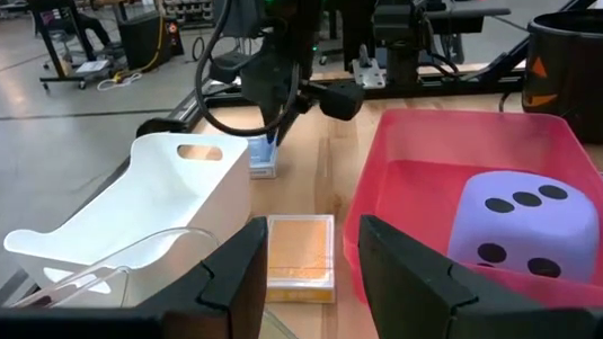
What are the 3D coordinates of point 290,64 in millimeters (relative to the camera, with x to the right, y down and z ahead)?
(-12, -109, 378)

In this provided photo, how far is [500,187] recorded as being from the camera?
270 mm

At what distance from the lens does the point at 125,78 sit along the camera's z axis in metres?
3.839

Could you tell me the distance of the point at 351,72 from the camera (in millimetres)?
758

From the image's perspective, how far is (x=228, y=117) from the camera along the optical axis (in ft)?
2.127

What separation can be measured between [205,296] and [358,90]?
38.9 centimetres

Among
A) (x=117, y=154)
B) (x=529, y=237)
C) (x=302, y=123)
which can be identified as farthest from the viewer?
(x=117, y=154)

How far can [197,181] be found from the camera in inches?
15.97

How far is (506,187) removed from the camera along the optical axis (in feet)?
0.885

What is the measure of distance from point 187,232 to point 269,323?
9.6 cm

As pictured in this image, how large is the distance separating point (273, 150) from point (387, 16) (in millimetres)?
298

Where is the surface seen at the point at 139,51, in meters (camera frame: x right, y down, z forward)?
(-1.747, -1.272, 3.811)

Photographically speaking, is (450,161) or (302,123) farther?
(302,123)

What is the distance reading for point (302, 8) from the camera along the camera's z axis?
1.231 ft

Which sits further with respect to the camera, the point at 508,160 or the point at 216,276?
the point at 508,160

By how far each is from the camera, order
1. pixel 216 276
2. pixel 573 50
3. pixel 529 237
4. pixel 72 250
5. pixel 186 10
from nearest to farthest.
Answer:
pixel 216 276
pixel 529 237
pixel 72 250
pixel 573 50
pixel 186 10

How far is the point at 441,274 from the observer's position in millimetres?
71

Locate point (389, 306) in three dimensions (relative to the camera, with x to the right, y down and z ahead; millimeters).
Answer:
(20, 31, 84)

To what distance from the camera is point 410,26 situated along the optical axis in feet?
1.907

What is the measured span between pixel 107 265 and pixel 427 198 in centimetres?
31.7

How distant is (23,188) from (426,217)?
2.476m

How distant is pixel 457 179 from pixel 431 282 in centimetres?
39.5

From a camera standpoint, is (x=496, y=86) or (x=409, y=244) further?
(x=496, y=86)
